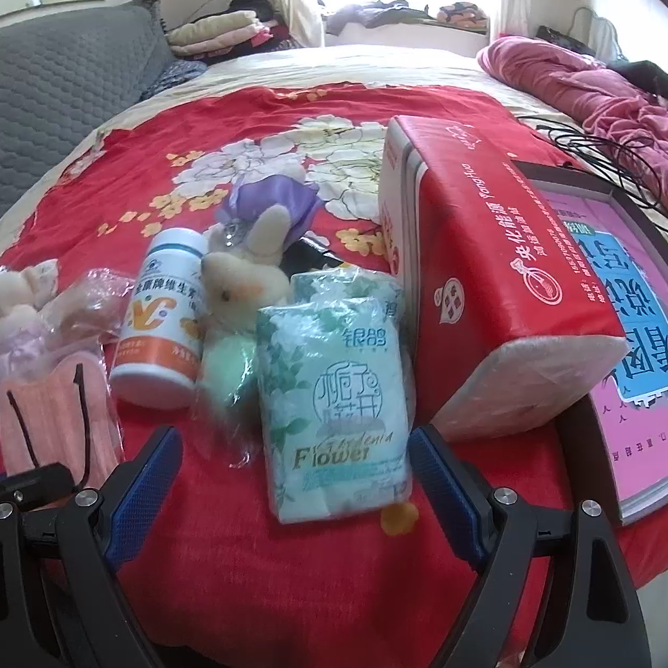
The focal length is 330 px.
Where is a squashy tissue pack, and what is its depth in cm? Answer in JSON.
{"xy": [331, 374], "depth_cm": 10.9}
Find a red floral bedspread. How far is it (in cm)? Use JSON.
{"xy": [232, 584], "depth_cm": 10.8}
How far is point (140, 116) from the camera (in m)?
0.646
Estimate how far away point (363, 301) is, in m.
0.123
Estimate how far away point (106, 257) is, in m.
0.262
